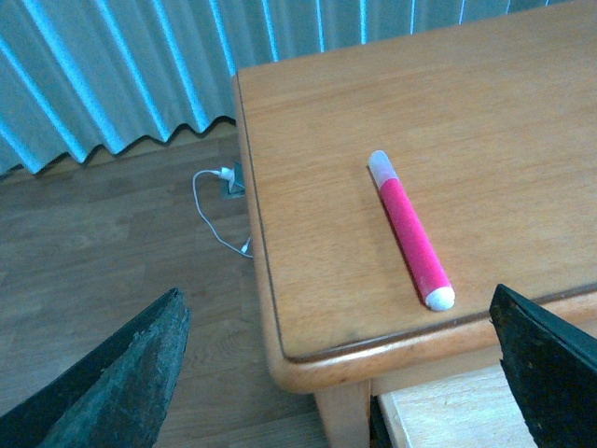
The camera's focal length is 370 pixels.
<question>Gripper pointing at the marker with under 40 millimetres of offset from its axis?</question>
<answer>No</answer>
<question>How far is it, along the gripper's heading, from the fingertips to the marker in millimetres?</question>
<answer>Around 110 millimetres forward.</answer>
